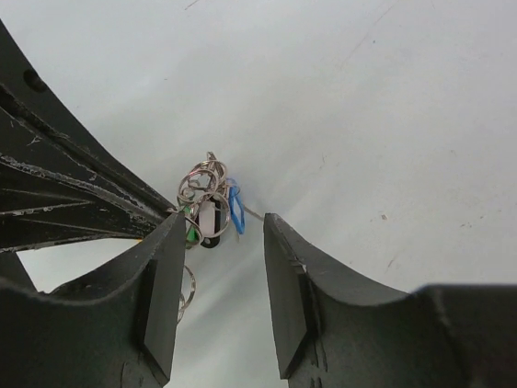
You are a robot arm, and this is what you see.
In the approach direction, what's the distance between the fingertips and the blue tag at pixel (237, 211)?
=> 91 mm.
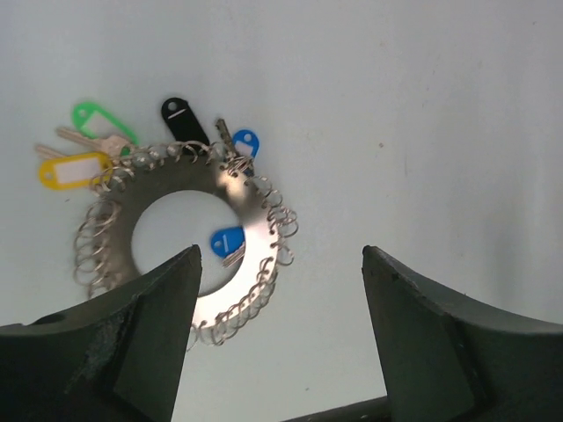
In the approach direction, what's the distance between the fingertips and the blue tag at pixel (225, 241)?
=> 81 mm.
